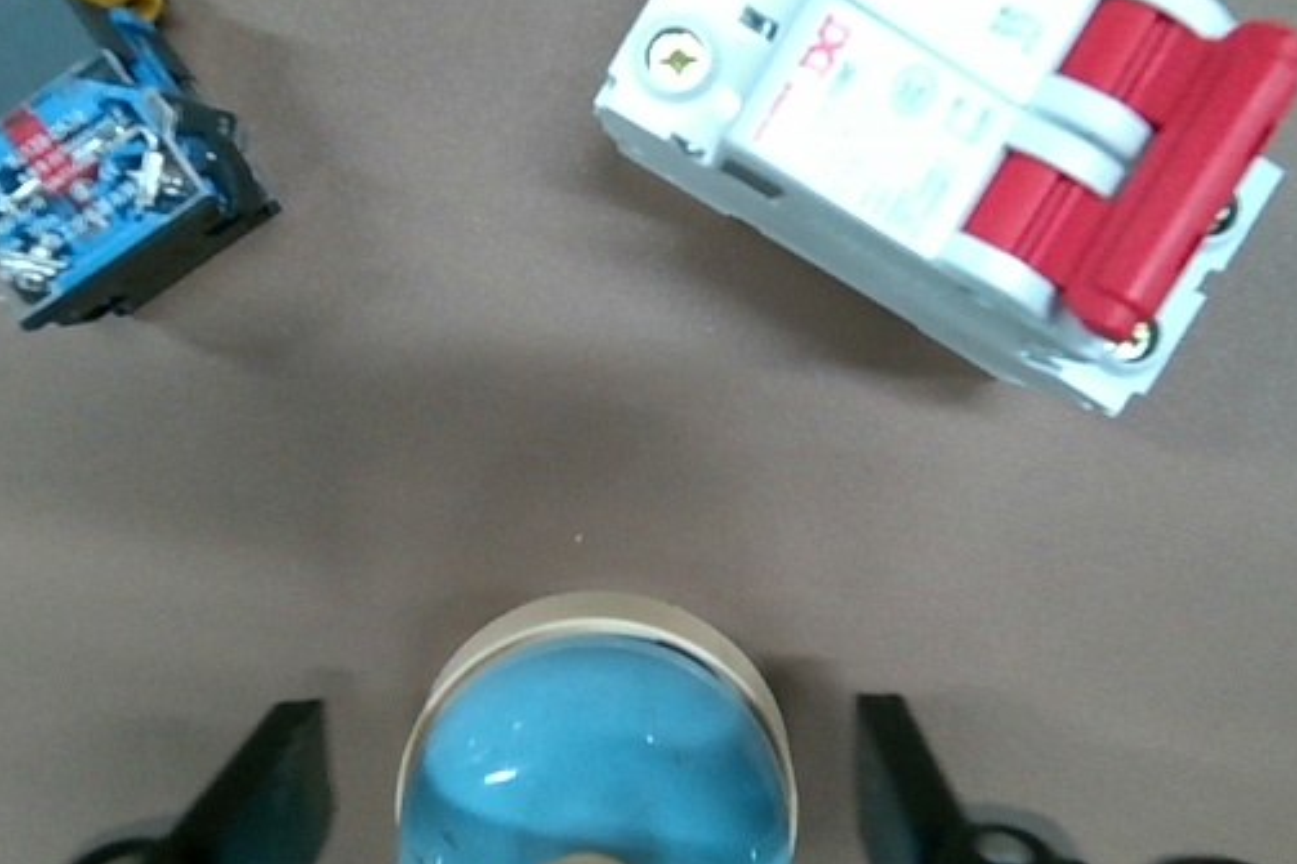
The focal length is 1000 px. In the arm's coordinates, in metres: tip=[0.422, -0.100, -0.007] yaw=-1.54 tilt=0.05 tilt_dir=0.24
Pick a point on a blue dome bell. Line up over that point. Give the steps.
Blue dome bell: pixel (594, 803)
Where the gripper would land: (589, 725)
Gap right in the picture ≈ 0.002 m
Gap up in the picture ≈ 0.002 m
Picture right, in the arm's axes = (cos(yaw), sin(yaw)) = (cos(-1.54), sin(-1.54)) = (0.031, -1.000)
Picture up, in the arm's axes = (-sin(yaw), cos(yaw)) = (1.000, 0.031)
Move = gap right × picture right + gap up × picture up = 0.002 × (0.031, -1.000) + 0.002 × (1.000, 0.031) = (0.002, -0.002) m
Target = tip + move = (0.422, -0.100) + (0.002, -0.002) = (0.424, -0.102) m
Distance to move = √(0.002² + (-0.002)²) = 0.003 m
Lined up to begin with (within 0.02 m)? 0.003 < 0.02, so yes
